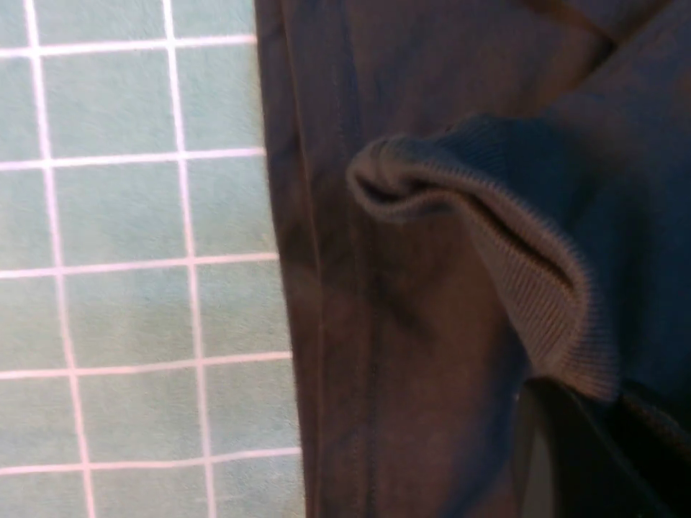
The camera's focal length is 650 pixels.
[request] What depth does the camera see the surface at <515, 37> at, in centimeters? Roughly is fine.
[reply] Depth: 23 cm.
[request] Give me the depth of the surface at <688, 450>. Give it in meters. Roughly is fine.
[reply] 0.09 m, roughly.
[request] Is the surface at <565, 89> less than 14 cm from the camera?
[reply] no
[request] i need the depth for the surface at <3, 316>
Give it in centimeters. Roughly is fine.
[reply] It's about 24 cm away.
